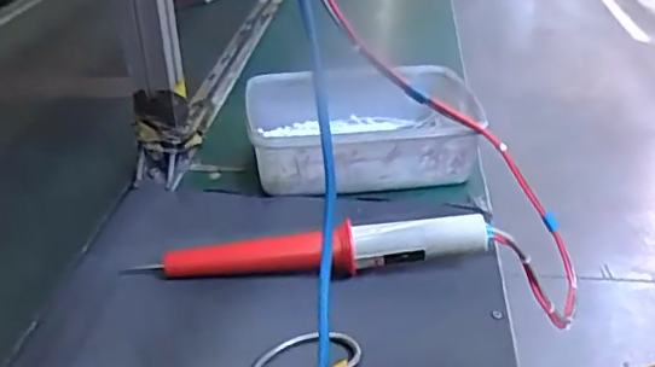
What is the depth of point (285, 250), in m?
0.517
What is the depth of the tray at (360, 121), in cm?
68.8
